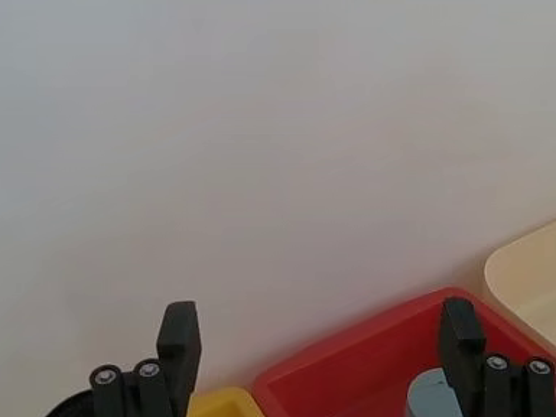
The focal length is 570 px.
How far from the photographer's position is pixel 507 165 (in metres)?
0.436

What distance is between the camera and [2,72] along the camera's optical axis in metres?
0.247

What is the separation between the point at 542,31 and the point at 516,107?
53mm

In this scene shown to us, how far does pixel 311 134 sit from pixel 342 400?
0.200m

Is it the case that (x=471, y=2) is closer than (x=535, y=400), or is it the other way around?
(x=535, y=400)

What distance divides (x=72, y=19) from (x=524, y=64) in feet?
0.979

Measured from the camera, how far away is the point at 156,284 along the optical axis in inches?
12.80

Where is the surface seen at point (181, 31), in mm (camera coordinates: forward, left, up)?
(276, 45, 82)

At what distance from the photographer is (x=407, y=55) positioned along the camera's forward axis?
34.7cm

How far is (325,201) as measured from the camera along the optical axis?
36.3 centimetres

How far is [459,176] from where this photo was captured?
41.5 centimetres

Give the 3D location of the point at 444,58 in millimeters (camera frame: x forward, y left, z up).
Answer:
(361, -105, 94)

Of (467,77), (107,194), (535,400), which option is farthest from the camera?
(467,77)

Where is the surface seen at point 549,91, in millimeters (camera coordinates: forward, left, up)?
(423, -204, 88)

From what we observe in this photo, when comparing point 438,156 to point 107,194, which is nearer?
point 107,194

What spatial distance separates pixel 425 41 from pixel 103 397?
0.945 ft

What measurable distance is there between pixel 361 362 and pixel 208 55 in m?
0.242

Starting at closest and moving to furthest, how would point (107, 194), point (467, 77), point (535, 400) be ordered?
point (535, 400)
point (107, 194)
point (467, 77)

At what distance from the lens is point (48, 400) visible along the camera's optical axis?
320 mm

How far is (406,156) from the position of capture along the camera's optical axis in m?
0.381

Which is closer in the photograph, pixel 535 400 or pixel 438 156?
pixel 535 400

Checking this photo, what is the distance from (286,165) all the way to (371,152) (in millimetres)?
63

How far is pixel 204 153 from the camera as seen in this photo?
307 millimetres
